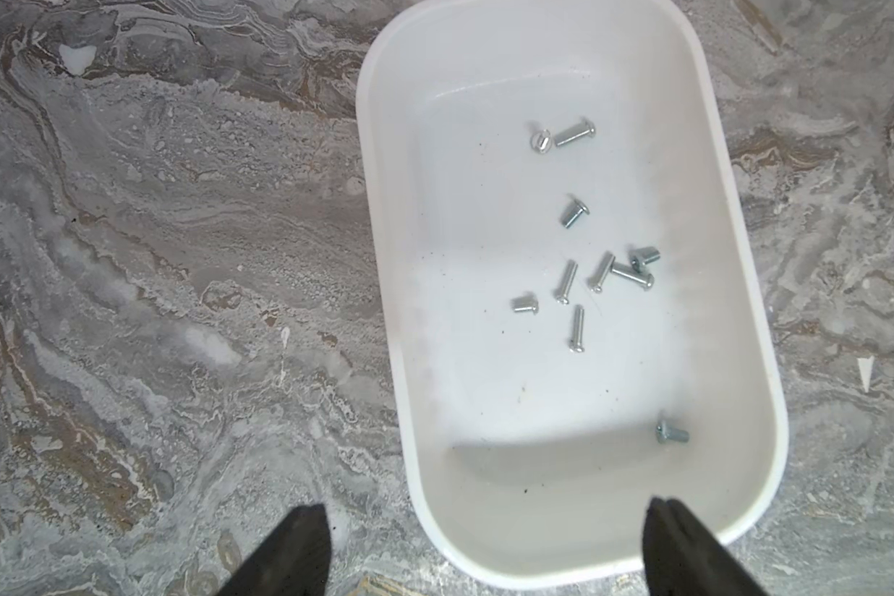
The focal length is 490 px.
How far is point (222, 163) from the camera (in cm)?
27.6
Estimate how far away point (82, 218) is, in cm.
27.0
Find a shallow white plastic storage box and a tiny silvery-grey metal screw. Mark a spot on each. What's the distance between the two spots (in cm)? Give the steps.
Shallow white plastic storage box: at (539, 463), depth ≈ 25.7 cm
Tiny silvery-grey metal screw: at (607, 262), depth ≈ 26.9 cm
Difference in the image plane ≈ 10.6 cm
Depth difference = 26.9 - 25.7 = 1.2 cm
Total distance = √(difference in the image plane² + depth difference²) = √(10.6² + 1.2²) = 10.7 cm
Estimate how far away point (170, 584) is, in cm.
24.7
